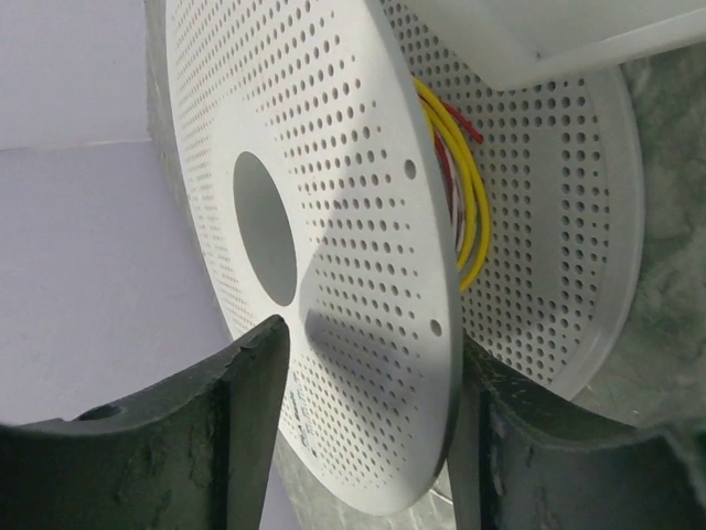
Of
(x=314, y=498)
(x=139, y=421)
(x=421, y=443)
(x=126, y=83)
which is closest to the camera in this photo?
(x=139, y=421)

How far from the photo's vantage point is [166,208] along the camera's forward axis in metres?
0.69

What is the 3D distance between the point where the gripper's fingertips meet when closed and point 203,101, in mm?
102

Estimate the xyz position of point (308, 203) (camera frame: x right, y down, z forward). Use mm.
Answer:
(-11, -16, 126)

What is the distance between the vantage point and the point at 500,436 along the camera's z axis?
2.76 inches

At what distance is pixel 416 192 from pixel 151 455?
0.187 feet

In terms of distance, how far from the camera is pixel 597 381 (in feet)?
0.46

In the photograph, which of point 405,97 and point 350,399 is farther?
point 350,399

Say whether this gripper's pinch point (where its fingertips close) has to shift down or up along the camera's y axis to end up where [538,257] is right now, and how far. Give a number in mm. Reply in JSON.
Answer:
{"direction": "up", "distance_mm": 21}

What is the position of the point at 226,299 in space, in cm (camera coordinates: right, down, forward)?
(-6.1, 1.7, 23.7)

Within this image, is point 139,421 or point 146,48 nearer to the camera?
point 139,421

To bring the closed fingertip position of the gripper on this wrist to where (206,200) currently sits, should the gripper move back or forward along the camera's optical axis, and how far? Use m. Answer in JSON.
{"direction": "forward", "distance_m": 0.069}

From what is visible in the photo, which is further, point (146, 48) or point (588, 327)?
point (146, 48)

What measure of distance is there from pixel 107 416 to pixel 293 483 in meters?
0.49

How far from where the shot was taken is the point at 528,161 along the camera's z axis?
0.461 feet

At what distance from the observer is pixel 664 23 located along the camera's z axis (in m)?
0.07

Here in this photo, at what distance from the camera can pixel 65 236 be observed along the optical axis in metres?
0.62

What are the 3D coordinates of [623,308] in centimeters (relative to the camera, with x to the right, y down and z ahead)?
(7.5, 1.2, 12.6)

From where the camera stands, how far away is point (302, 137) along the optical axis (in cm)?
11.7

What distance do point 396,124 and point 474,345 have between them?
0.188 ft

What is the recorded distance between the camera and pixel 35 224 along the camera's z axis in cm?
61.9

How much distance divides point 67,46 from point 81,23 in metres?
0.03

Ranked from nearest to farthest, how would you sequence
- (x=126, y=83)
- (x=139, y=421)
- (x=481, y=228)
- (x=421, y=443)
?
(x=139, y=421)
(x=421, y=443)
(x=481, y=228)
(x=126, y=83)

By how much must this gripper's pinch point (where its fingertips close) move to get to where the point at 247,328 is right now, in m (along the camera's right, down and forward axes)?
(-0.050, 0.010, 0.069)

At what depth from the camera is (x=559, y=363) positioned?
5.95 inches

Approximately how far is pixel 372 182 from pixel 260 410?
6.1cm

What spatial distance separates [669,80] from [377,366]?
0.09 metres
